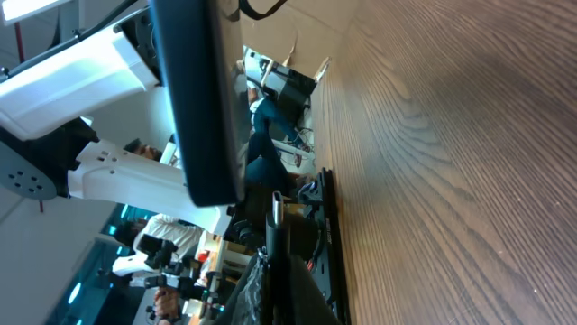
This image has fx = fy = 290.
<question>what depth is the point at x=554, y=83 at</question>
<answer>22.4 cm</answer>
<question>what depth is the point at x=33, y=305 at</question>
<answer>357.5 cm</answer>
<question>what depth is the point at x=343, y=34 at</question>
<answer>80.2 cm</answer>
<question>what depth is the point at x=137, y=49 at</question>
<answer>24.6 cm</answer>
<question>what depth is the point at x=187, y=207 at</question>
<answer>37.9 cm</answer>
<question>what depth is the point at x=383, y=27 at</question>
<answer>57.3 cm</answer>
